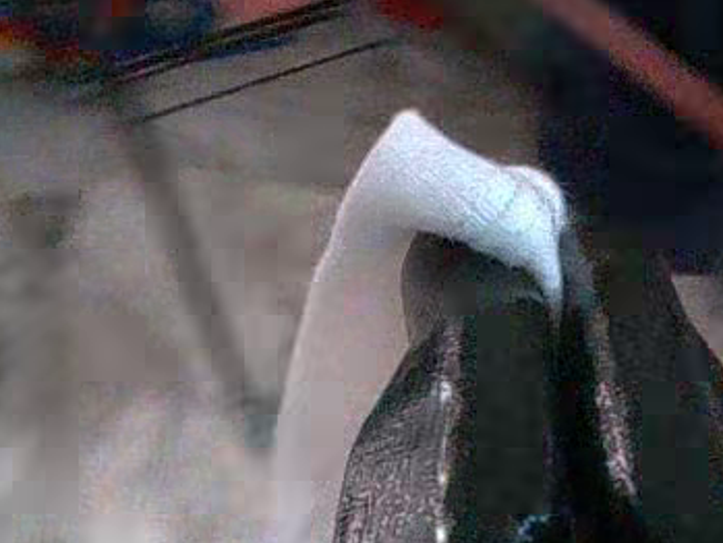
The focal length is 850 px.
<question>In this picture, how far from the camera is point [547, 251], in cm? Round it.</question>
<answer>I'd estimate 8 cm.</answer>
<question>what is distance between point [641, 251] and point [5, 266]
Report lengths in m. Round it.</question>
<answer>About 1.16 m apart.</answer>
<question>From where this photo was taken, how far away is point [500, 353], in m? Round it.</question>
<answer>It's roughly 0.07 m from the lens.</answer>
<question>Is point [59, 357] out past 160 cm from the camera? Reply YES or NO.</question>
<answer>NO</answer>
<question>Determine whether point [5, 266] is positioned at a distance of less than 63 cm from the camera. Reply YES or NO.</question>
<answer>NO</answer>
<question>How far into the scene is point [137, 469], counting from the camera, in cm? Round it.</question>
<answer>Roughly 92 cm from the viewpoint.</answer>
